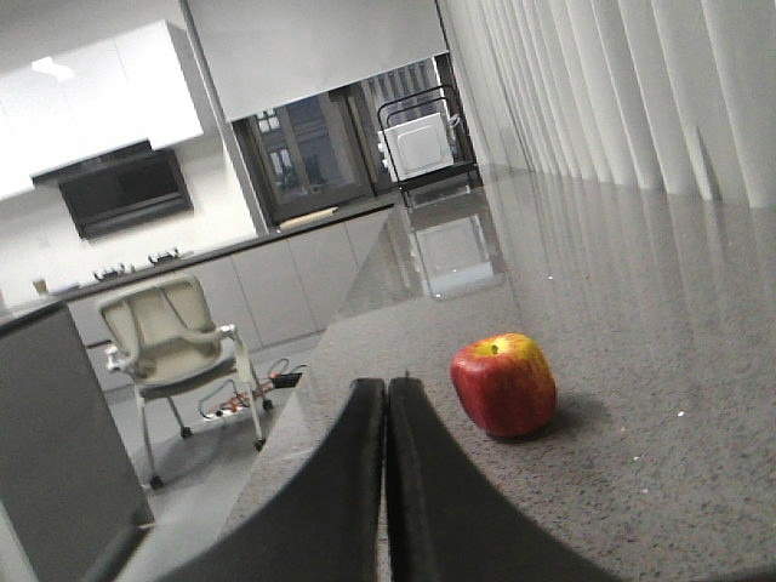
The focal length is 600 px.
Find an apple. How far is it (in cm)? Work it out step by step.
Pixel: (505, 384)
Edges: (485, 338), (526, 435)
Apparent size = √((526 - 485)² + (435 - 338)²) = 105 px
Real size ≈ 7.4 cm
Depth = focal length · real size / apparent size = 600 · 7.4 / 105 = 42.3 cm
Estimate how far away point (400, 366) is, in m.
0.651
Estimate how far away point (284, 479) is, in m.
0.474
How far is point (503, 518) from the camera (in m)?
0.076
